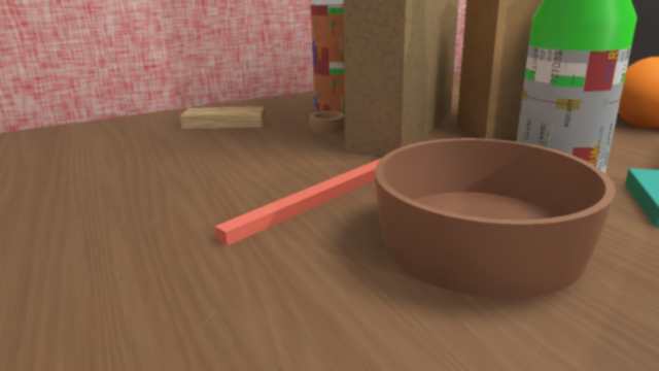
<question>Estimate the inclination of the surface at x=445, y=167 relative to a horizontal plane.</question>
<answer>Approximately 83°.</answer>
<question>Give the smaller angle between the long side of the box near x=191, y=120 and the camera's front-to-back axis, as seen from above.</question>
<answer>Approximately 88°.</answer>
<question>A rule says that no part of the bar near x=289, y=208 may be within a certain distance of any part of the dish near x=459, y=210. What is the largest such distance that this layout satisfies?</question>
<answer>Approximately 5 cm.</answer>
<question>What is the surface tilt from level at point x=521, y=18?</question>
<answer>Approximately 90°.</answer>
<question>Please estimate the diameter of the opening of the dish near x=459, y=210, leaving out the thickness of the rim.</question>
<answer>Approximately 11 cm.</answer>
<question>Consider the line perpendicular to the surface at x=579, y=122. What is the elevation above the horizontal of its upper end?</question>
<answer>Approximately 0°.</answer>
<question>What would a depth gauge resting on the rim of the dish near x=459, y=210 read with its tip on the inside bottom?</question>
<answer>Approximately 4 cm.</answer>
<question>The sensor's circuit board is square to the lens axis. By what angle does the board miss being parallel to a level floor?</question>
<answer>Approximately 67°.</answer>
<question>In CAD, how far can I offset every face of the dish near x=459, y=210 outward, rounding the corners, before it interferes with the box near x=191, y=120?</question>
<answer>Approximately 23 cm.</answer>
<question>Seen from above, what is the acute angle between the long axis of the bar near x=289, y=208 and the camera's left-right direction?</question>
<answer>Approximately 45°.</answer>
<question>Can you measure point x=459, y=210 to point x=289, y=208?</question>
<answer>Approximately 11 cm.</answer>
